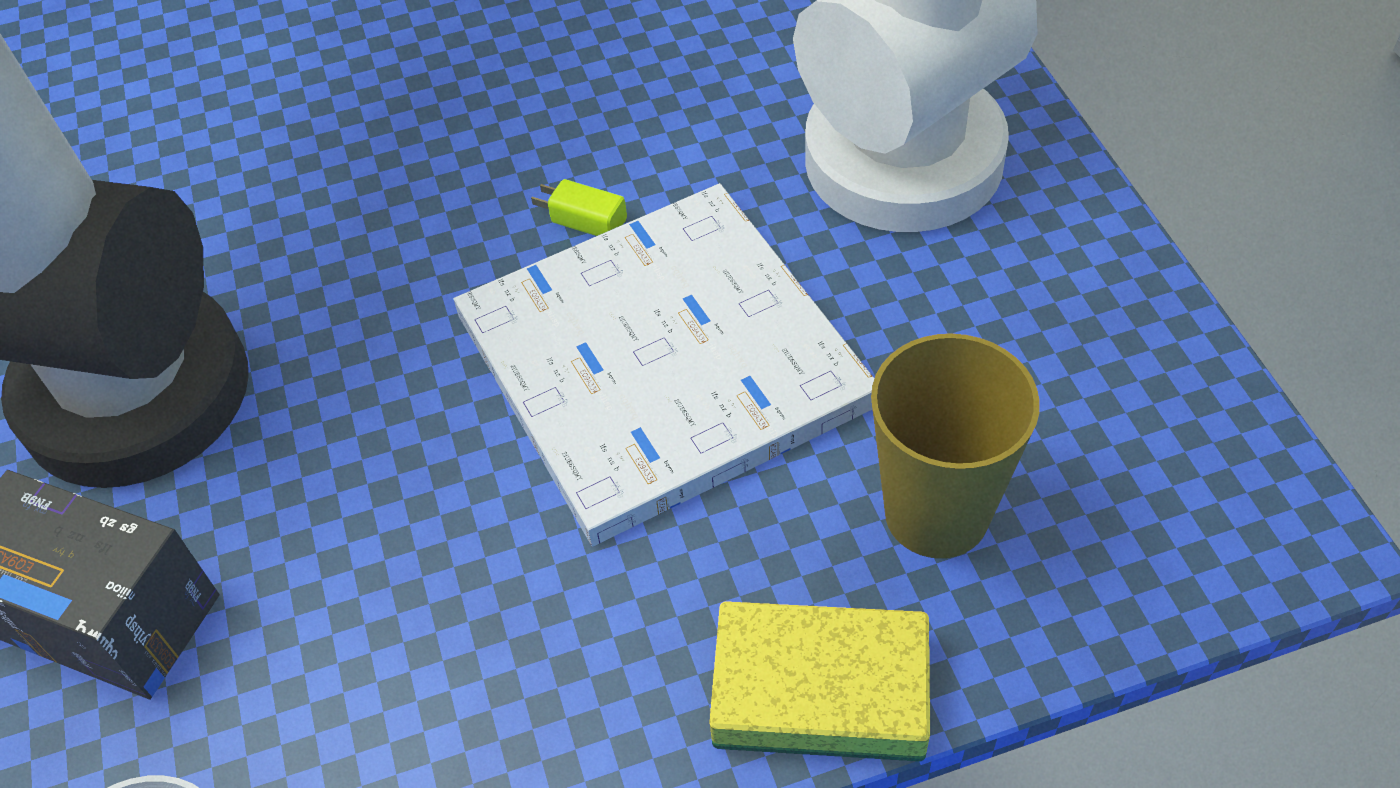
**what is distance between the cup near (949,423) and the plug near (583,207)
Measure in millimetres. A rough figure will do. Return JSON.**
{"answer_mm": 296}

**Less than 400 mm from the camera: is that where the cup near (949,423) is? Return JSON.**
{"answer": false}

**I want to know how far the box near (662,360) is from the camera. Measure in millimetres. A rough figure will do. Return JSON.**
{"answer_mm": 860}

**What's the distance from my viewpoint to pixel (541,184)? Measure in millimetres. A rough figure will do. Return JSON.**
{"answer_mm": 962}

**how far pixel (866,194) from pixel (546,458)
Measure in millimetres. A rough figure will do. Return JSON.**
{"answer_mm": 276}

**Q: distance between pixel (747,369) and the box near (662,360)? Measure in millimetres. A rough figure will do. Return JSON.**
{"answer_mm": 52}

